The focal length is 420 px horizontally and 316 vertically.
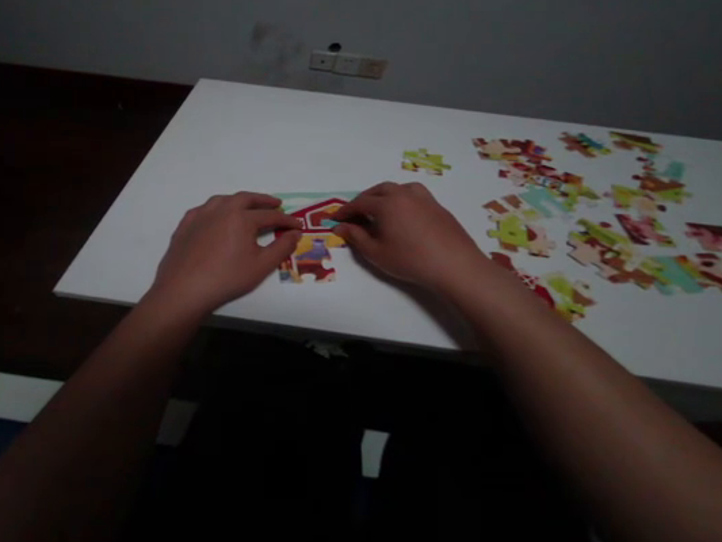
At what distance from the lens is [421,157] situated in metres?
0.517

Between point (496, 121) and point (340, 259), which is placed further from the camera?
point (496, 121)

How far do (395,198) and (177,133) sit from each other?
309mm

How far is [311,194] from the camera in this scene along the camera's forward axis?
443mm

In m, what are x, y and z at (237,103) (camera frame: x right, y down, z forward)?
(-0.167, -0.302, 0.514)

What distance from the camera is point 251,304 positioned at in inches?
14.51

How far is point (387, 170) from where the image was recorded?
0.495 metres

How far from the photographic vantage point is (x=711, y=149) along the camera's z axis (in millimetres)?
651

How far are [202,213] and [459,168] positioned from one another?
1.057 feet

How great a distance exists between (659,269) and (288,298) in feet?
1.228

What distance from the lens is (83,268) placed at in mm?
346

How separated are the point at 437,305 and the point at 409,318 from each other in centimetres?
3.1

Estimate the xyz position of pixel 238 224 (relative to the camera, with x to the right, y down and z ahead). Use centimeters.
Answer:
(-10.1, -4.9, 33.4)

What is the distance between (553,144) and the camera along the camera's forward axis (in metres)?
0.587

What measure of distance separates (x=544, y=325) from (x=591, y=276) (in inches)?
7.10

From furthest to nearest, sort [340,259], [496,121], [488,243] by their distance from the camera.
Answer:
[496,121] → [488,243] → [340,259]

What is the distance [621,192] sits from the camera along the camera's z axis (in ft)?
1.818

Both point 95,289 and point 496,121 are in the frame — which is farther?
point 496,121

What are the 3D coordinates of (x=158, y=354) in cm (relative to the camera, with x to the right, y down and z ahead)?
(-14.3, 7.8, 29.6)

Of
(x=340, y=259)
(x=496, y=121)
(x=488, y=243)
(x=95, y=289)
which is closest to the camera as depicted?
(x=95, y=289)

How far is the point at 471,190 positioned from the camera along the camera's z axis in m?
0.501

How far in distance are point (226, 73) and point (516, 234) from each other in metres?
1.278
